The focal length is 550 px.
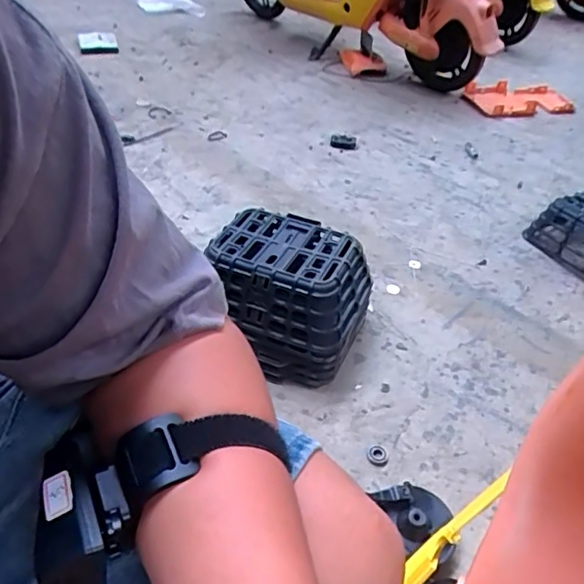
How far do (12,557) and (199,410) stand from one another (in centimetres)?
17.8

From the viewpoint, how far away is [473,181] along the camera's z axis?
64.47 inches

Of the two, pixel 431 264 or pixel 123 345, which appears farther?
pixel 431 264

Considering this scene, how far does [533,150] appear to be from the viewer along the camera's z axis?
1817 mm

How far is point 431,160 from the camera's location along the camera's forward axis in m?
1.676

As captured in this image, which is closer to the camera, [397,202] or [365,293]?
[365,293]

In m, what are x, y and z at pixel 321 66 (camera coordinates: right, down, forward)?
(0.111, -0.850, 2.087)

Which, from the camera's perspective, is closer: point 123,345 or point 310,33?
point 123,345

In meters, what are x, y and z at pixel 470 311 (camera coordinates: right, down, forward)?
(0.400, 0.043, 1.237)

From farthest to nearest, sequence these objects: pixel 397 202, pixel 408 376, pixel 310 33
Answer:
pixel 310 33 → pixel 397 202 → pixel 408 376

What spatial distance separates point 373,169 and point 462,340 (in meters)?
0.658

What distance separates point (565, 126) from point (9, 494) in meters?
2.190

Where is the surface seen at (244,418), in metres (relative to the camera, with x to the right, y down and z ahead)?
(-0.025, 0.066, 0.288)

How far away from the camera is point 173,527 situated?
24.3cm

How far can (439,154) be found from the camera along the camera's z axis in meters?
1.727

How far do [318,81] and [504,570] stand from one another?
6.104 feet

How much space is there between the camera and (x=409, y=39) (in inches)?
72.17

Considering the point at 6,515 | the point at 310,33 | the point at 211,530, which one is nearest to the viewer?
the point at 211,530

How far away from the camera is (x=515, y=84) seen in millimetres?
2221

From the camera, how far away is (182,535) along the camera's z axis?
23.7cm

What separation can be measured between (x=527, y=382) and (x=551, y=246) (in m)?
0.487

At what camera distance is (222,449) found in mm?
267

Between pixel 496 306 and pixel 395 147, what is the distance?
2.262ft
